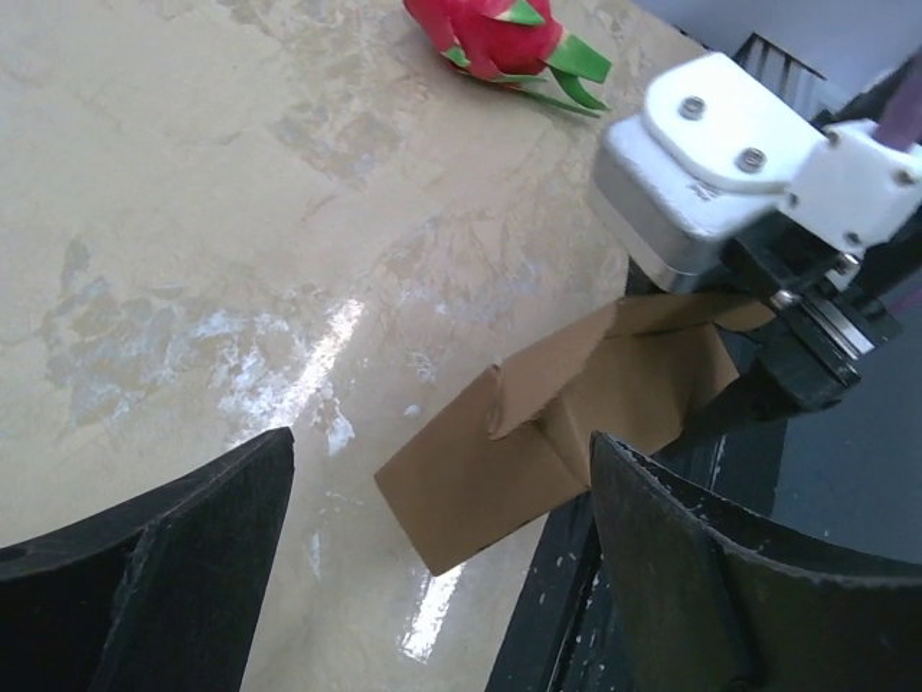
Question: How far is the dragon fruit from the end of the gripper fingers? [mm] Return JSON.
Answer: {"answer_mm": 381}

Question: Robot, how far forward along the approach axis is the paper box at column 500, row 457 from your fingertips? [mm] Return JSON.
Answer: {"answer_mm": 26}

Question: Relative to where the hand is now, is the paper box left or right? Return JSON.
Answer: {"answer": "right"}

